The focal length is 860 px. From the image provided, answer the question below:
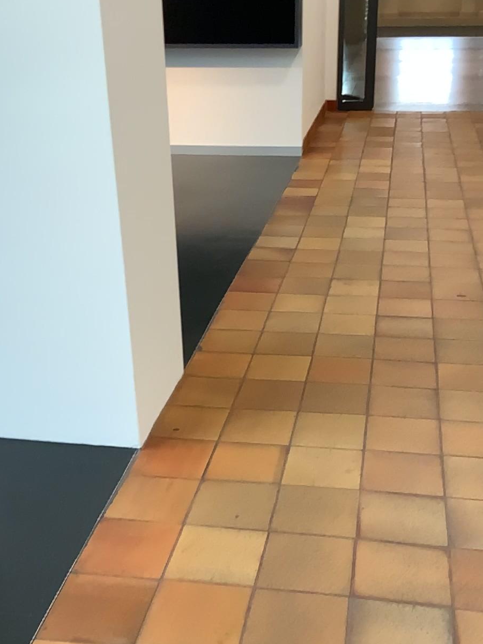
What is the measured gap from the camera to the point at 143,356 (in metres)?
2.96

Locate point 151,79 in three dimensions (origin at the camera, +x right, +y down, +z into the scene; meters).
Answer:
(-0.30, -0.80, 2.86)

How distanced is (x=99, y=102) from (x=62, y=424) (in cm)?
107

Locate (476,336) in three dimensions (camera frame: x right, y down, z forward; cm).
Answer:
(103, 6, 371)

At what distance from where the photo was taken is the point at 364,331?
3.77 m

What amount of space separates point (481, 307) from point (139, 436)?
190cm

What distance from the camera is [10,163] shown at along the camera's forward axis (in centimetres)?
255

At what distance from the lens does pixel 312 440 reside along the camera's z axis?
2.90 meters

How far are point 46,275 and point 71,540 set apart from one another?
82 centimetres

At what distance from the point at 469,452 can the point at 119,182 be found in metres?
1.43

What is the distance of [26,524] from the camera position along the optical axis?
97.8 inches

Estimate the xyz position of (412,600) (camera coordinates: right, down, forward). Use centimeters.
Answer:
(43, 71, 212)

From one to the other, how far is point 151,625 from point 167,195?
1565 millimetres

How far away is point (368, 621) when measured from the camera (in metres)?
2.06

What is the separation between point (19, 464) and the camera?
2.81 m

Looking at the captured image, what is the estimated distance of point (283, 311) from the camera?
401 centimetres

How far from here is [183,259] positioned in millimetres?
4679
